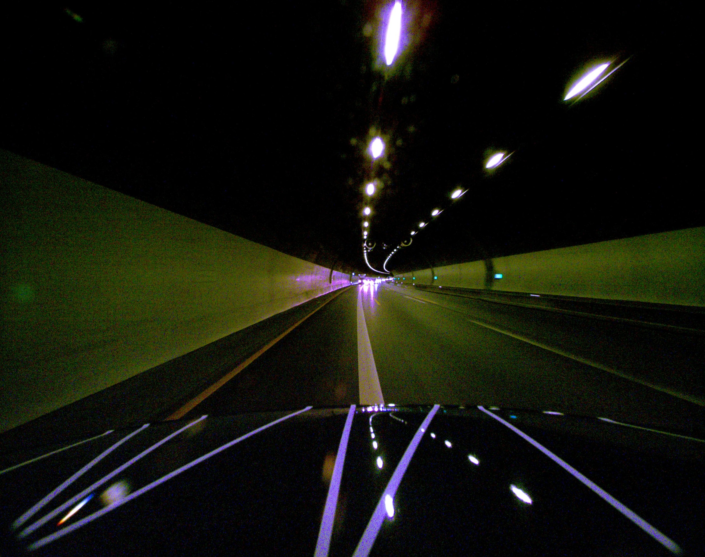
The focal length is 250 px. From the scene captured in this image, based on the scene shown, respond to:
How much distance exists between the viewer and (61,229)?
129 inches

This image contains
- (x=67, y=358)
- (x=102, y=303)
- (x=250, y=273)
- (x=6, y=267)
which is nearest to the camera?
(x=6, y=267)

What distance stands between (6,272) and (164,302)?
237 centimetres

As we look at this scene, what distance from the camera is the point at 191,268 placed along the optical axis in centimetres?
592

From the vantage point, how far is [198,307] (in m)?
6.20

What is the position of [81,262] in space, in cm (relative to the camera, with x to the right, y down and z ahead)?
(-391, -27, 356)

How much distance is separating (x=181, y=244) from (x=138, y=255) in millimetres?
1067

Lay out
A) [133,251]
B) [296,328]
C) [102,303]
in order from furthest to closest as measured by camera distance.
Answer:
[296,328] → [133,251] → [102,303]

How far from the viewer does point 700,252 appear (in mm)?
9209

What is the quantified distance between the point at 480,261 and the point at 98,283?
2756cm

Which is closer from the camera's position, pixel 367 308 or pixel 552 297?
pixel 367 308

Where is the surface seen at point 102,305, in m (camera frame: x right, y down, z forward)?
(-3.94, 0.38, 3.88)

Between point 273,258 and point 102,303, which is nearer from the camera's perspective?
point 102,303

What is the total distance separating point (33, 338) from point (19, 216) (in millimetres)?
1462

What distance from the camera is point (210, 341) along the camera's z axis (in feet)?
21.0

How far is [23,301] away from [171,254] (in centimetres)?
243

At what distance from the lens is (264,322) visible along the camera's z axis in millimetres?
9905

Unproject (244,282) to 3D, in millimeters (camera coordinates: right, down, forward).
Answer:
(-3883, 63, 8772)

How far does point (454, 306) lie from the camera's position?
1479cm

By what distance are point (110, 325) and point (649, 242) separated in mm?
18089

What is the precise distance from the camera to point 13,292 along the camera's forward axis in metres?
2.87

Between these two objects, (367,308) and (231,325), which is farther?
(367,308)

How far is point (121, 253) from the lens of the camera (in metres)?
4.14
